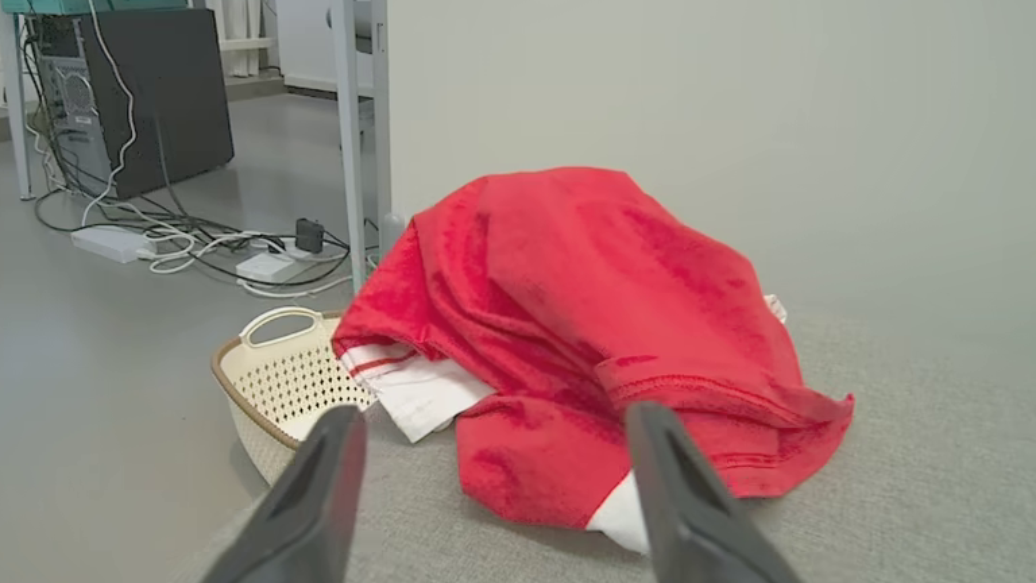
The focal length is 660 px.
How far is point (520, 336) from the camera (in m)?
0.30
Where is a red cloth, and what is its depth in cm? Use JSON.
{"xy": [549, 284], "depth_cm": 28.2}
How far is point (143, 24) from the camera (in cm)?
168.2
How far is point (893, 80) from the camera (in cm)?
66.3
